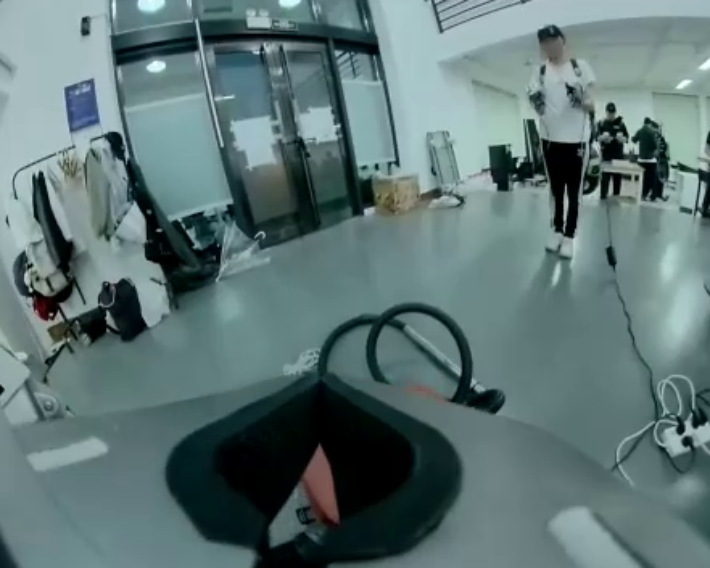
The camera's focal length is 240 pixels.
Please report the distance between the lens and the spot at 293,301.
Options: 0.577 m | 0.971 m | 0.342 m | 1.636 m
1.636 m
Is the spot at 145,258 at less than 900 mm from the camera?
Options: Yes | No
No
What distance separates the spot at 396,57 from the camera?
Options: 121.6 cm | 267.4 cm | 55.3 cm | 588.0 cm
267.4 cm
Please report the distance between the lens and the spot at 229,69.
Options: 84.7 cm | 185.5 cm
185.5 cm
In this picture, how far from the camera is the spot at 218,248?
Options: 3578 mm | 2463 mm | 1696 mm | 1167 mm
2463 mm
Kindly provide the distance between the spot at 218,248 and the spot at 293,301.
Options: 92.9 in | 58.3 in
58.3 in
